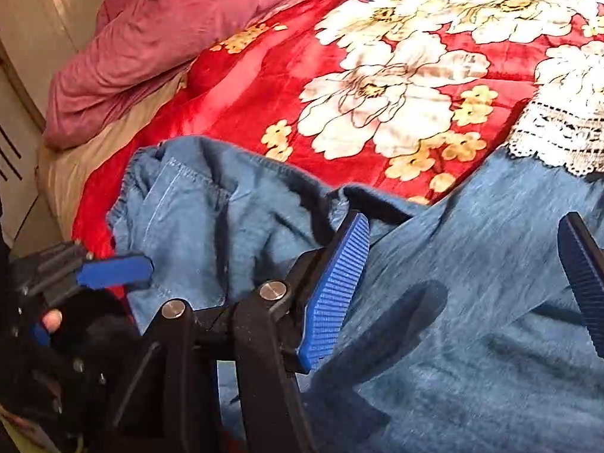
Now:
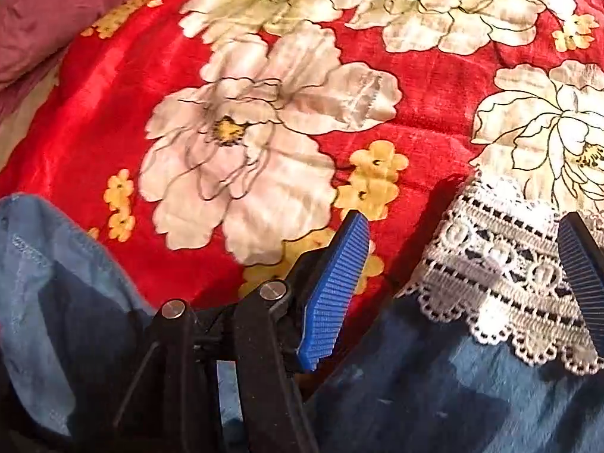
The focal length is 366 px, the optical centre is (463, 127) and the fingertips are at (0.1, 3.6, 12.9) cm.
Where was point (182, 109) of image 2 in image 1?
[330, 84]
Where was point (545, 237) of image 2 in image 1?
[582, 119]
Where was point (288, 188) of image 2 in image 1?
[421, 114]
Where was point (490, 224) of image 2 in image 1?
[548, 113]
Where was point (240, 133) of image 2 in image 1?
[382, 90]
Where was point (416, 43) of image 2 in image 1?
[494, 38]
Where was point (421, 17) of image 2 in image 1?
[496, 24]
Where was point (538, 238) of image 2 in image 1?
[577, 119]
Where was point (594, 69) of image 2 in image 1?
out of view
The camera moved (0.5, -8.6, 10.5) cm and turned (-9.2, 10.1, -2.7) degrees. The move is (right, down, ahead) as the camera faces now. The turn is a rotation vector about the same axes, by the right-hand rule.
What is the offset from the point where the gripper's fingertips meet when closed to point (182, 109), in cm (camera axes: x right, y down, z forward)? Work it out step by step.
Match in image 1: (330, 84)
Lens distortion: noticeable, but triangulation still works here
Without the rotation = (330, 84) rotated by (9.2, -10.1, 2.7) degrees = (248, 7)
Shift in y = 7 - 109 = -102 px
Pixels from centre = 7 - 127 = -120 px
Depth = (focal length × move down - pixels from centre × move ahead) / shift = (366 × (-8.6) - (-120) × 10.5) / (-102) = (-3147.6 - (-1260)) / (-102) = -1887.6 / (-102) = 18.5 cm
Right of the camera ≈ -18.1 cm
Down from the camera ≈ -1.1 cm
Offset = (right, down, depth) - fingertips = (-18.1, -1.1, 18.5) - (0.1, 3.6, 12.9) = (-18.2, -4.7, 5.6) cm
If I closed now, would that point be between the fingertips? no
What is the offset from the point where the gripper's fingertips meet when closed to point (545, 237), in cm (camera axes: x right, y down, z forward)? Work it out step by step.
Match in image 1: (582, 119)
Lens distortion: small
Without the rotation = (582, 119) rotated by (9.2, -10.1, 2.7) degrees = (517, 65)
Shift in y = 65 - 237 = -172 px
Pixels from centre = 65 - 127 = -62 px
Depth = (focal length × move down - pixels from centre × move ahead) / shift = (366 × (-8.6) - (-62) × 10.5) / (-172) = (-3147.6 - (-651)) / (-172) = -2496.6 / (-172) = 14.5 cm
Right of the camera ≈ 3.5 cm
Down from the camera ≈ 4.6 cm
Offset = (right, down, depth) - fingertips = (3.5, 4.6, 14.5) - (0.1, 3.6, 12.9) = (3.4, 1.0, 1.6) cm
If I closed now, would that point be between the fingertips? maybe
